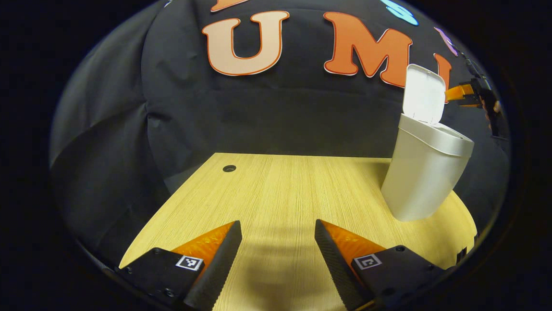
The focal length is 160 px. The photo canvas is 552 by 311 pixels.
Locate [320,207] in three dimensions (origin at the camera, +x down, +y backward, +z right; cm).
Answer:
(14.8, -35.7, 11.3)

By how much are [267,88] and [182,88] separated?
0.320 m

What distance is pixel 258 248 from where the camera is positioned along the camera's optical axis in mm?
253

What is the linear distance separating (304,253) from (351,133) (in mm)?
476

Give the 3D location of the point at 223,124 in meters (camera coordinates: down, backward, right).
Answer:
(-0.131, -0.537, -0.194)

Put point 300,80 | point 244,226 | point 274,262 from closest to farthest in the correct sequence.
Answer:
point 274,262 < point 244,226 < point 300,80

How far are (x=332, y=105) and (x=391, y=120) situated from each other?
242 millimetres

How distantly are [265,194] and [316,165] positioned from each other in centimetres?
23.9

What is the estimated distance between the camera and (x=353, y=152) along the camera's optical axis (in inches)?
22.27

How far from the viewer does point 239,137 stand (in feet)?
1.864

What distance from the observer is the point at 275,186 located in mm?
438

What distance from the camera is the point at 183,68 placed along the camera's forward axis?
40.5cm

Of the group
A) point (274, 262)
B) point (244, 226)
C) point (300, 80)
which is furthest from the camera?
point (300, 80)

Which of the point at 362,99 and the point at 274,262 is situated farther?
the point at 362,99

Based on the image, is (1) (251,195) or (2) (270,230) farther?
(1) (251,195)

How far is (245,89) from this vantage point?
0.461 m

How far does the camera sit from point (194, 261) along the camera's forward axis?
62 millimetres

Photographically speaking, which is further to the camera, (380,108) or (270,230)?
(380,108)

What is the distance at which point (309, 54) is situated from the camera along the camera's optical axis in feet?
1.211

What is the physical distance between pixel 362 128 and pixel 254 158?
43.1 cm

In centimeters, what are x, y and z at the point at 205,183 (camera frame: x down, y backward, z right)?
(10.0, -45.3, -22.6)

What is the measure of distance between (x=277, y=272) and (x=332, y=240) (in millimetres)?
196

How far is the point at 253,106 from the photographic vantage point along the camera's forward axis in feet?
1.623
